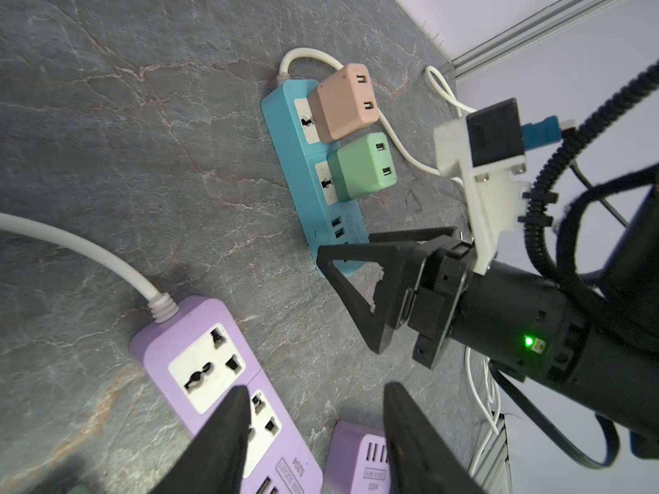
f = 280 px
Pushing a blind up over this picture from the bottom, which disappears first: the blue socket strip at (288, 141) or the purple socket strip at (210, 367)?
the purple socket strip
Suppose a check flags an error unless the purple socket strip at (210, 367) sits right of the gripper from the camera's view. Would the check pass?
no
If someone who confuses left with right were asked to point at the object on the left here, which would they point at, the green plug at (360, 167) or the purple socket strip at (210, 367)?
the green plug
